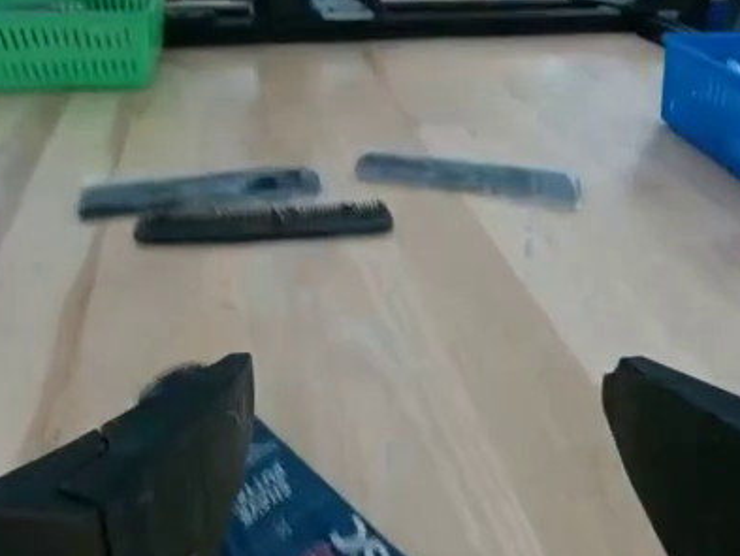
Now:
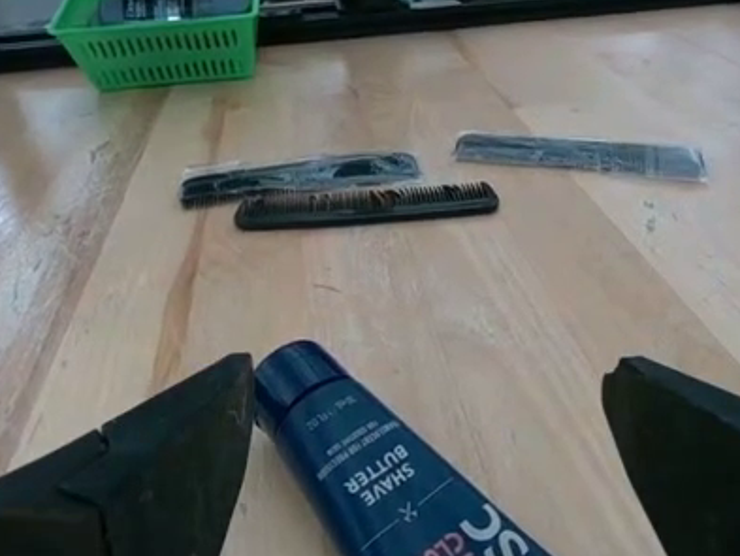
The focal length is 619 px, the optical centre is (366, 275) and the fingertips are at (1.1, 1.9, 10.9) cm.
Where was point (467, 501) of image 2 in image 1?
[339, 514]
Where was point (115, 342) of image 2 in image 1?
[3, 361]
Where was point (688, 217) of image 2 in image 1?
[561, 242]
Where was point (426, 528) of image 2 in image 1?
[298, 540]
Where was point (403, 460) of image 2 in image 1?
[280, 479]
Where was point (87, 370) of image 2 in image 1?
out of view
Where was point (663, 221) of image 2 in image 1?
[540, 246]
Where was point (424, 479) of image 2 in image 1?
[300, 496]
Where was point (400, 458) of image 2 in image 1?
[277, 477]
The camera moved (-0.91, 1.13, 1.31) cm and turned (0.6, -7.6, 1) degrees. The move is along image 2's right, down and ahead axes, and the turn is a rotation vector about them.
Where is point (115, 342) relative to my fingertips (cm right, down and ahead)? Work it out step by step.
In image 1: (3, 361)
Lens distortion: small
Without the rotation = (3, 361) rotated by (-0.6, 7.6, -1) degrees = (107, 367)
Disparity in y = 367 − 342 = 25 px
Pixels from centre = 367 − 275 = 92 px
Depth = (focal length × move down − pixels from centre × move ahead) / disparity = (619 × 1.13 − 92 × 1.31) / 25 = (699.47 − 120.52) / 25 = 578.95 / 25 = 23.2 cm
Right of the camera = (x − centre x) × depth / focal length = (115 − 366) × 23.2 / 619 = -9.4 cm
Down from the camera = (y − centre y) × depth / focal length = (342 − 275) × 23.2 / 619 = 2.5 cm
From the fingertips = (right, down, depth) − fingertips = (-9.4, 2.5, 23.2) − (1.1, 1.9, 10.9) = (-10.5, 0.6, 12.3) cm
If I closed now, would that point be between the fingertips? no
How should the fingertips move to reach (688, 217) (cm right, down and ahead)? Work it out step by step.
In image 1: (561, 242)
Lens distortion: small
Without the rotation = (561, 242) rotated by (-0.6, 7.6, -1) degrees = (655, 243)
Disparity in x = 655 − 688 = -33 px
Pixels from centre = 655 − 366 = 289 px
Depth = (focal length × move right − pixels from centre × move ahead) / disparity = (619 × (-0.91) − 289 × 1.31) / (-33) = (-563.29 − 378.59) / (-33) = -941.88 / (-33) = 28.5 cm
Right of the camera = (x − centre x) × depth / focal length = (688 − 366) × 28.5 / 619 = 14.8 cm
Down from the camera = (y − centre y) × depth / focal length = (217 − 275) × 28.5 / 619 = -2.7 cm
From the fingertips = (right, down, depth) − fingertips = (14.8, -2.7, 28.5) − (1.1, 1.9, 10.9) = (13.7, -4.6, 17.6) cm
If I closed now, would that point be between the fingertips? no
